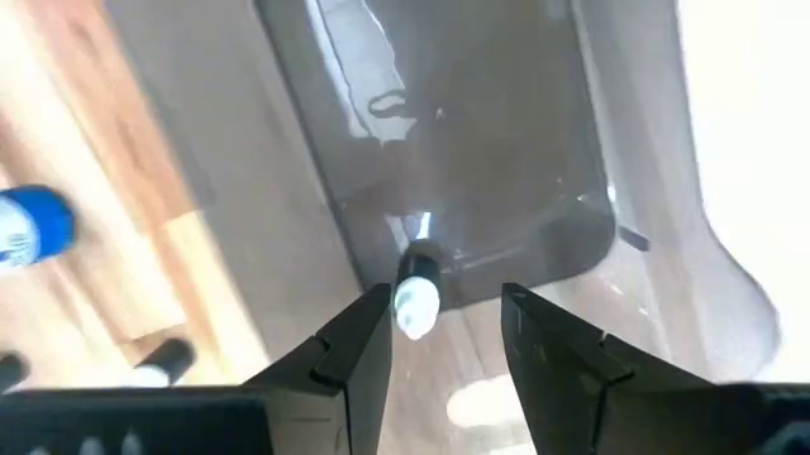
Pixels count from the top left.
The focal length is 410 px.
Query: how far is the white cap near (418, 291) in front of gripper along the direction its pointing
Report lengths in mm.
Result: 35 millimeters
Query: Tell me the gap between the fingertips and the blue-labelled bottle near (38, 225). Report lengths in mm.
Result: 187 millimeters
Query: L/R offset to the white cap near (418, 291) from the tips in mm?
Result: left 8 millimeters
